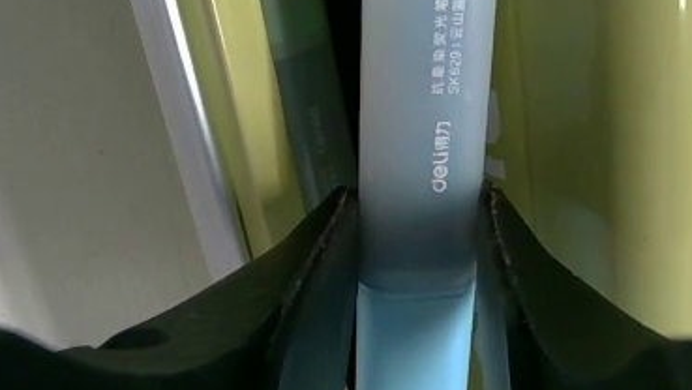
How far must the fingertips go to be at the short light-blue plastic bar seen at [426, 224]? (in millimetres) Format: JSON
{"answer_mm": 14}

